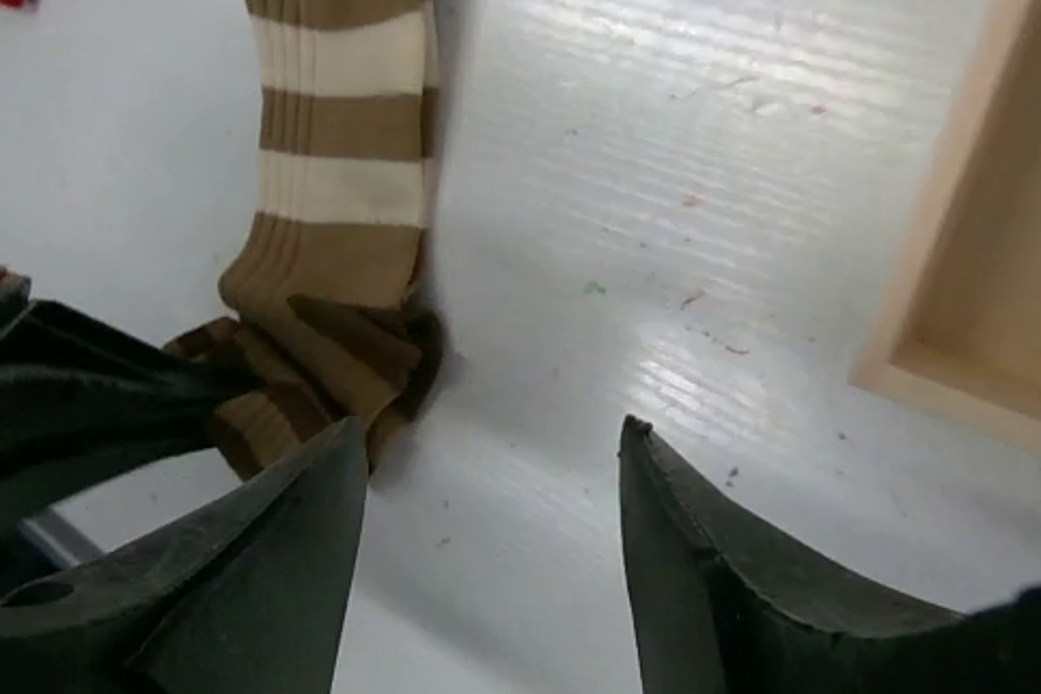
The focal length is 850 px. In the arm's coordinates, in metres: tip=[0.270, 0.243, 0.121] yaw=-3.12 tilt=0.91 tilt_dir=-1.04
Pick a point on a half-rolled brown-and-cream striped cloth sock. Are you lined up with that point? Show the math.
Half-rolled brown-and-cream striped cloth sock: at (337, 339)
Spot straight below the gripper: (712, 369)
Error right in the picture ≈ -0.127 m
Error up in the picture ≈ 0.003 m
Picture right, in the arm's axes = (cos(yaw), sin(yaw)) = (cos(-3.12), sin(-3.12)) = (-1.000, -0.022)
Picture up, in the arm's axes = (-sin(yaw), cos(yaw)) = (0.022, -1.000)
Move = error right * picture right + error up * picture up = -0.127 * (-1.000, -0.022) + 0.003 * (0.022, -1.000) = (0.127, 0.000) m
Target = tip + move = (0.270, 0.243) + (0.127, 0.000) = (0.397, 0.243) m
Length of the move = sqrt(0.127^2 + 0.000^2) = 0.127 m
Lined up (within 0.02 m)? 0.127 >= 0.02, so no
